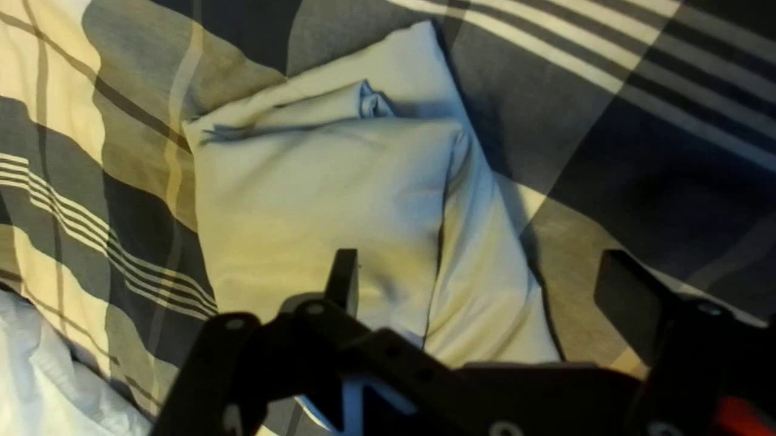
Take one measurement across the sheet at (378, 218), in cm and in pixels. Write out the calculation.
Actual span: about 17.6 cm
Opposite edges: (205, 261), (516, 185)
Apparent span = sqrt((516 - 205)^2 + (261 - 185)^2) = 320 px
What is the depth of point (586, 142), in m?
0.198
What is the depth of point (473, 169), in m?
0.206
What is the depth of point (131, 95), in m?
0.313
